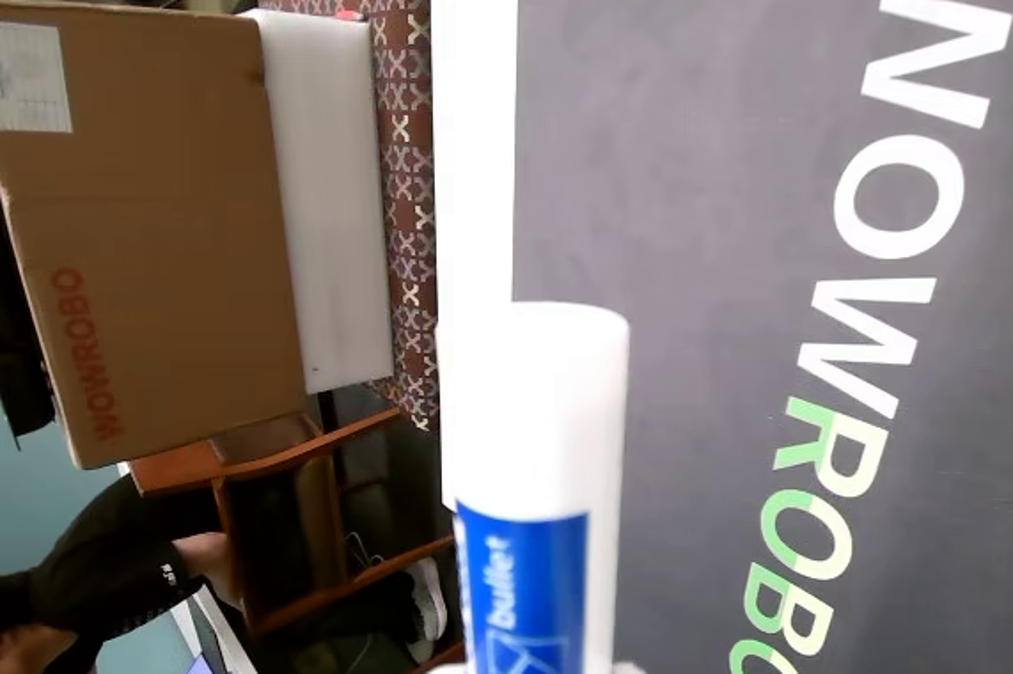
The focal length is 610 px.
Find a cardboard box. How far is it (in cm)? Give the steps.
Pixel: (139, 187)
Opposite edges: (117, 9), (172, 445)
Span in pixels = sqrt((172 - 117)^2 + (445 - 9)^2) = 439 px
True span: about 40.1 cm
Depth = focal length * true span / span in pixels = 610 * 40.1 / 439 = 55.7 cm
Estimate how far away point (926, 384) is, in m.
0.209
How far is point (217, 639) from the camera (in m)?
1.653
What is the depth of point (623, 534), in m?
0.342
